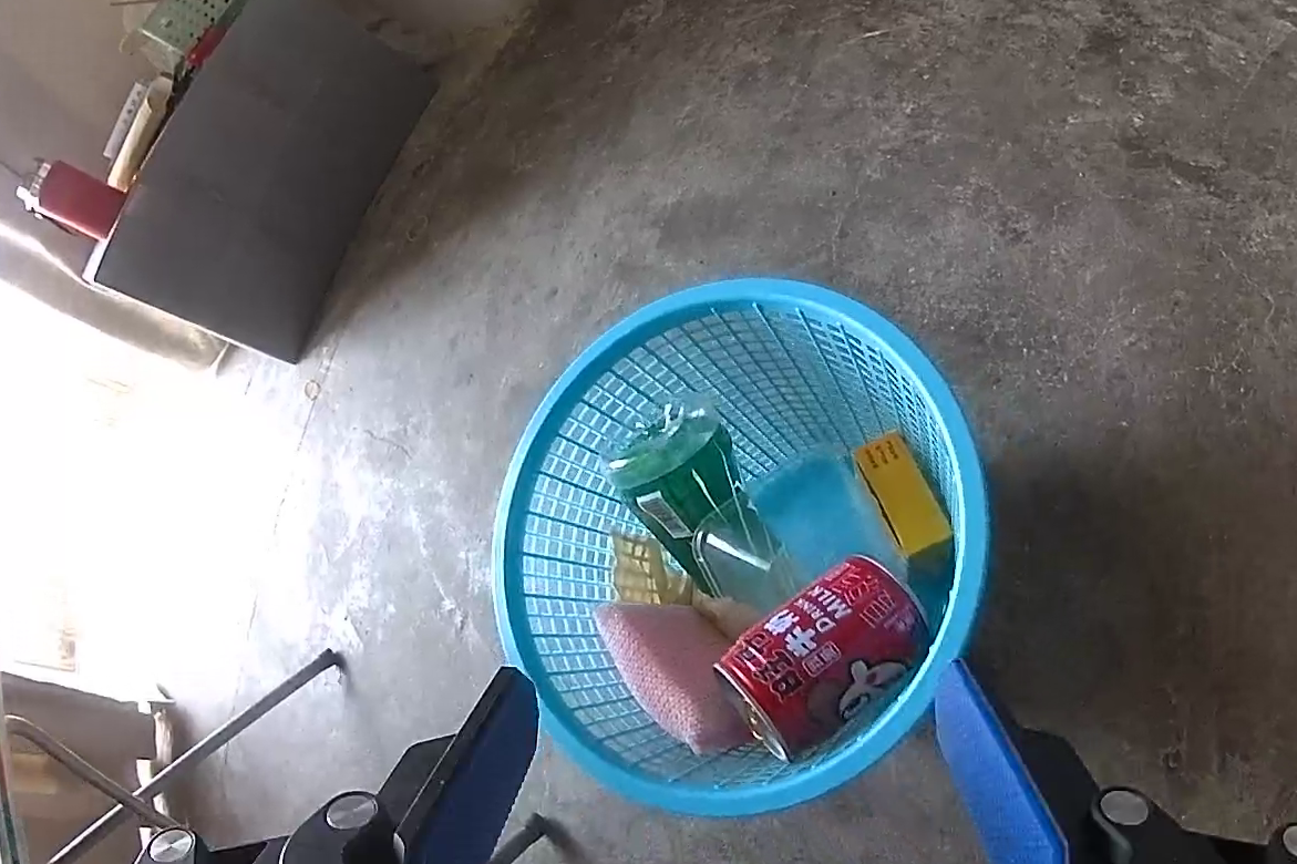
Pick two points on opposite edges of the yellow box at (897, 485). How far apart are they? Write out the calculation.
Real span ≈ 6.9 cm
Edge pixels: (874, 440), (931, 550)
Span in pixels = √((931 − 874)² + (550 − 440)²) = 124 px
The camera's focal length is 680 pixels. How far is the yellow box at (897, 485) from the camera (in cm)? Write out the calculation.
Depth = focal length × real span / span in pixels = 680 × 6.9 / 124 = 37.8 cm
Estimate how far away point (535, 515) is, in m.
0.367
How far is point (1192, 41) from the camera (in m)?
0.436
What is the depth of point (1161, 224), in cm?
43.3
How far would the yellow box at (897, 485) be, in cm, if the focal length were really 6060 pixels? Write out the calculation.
Depth = focal length × real span / span in pixels = 6060 × 6.9 / 124 = 337.2 cm
